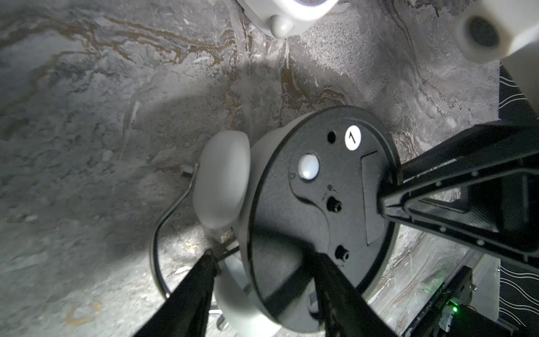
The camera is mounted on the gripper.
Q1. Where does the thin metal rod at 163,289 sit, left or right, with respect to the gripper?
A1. left

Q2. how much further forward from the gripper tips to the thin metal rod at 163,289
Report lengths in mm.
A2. 6

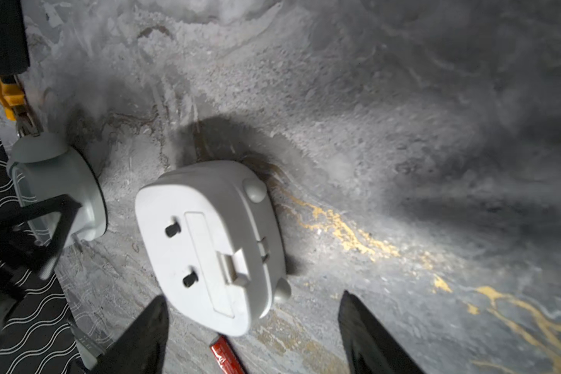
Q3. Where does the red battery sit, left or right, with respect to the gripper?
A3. left

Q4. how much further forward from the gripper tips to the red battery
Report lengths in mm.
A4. 64

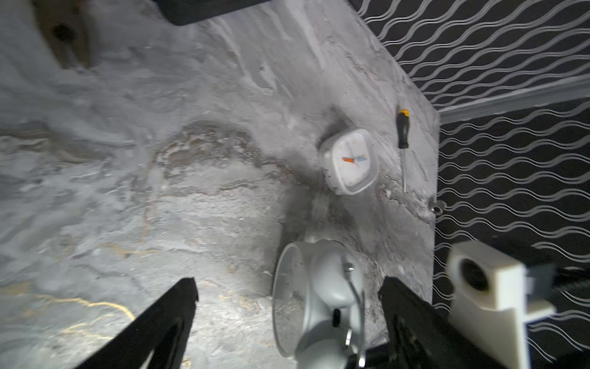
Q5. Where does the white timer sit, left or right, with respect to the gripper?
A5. right

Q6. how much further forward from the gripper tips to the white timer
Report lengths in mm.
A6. 239

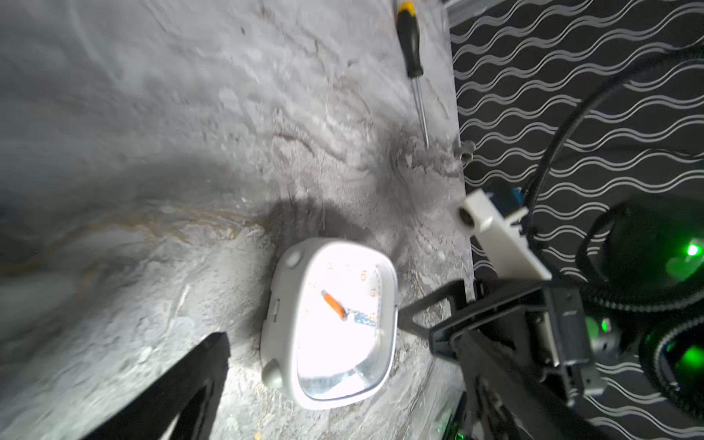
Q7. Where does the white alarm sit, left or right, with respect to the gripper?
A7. left

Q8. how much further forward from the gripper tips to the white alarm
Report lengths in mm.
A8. 42

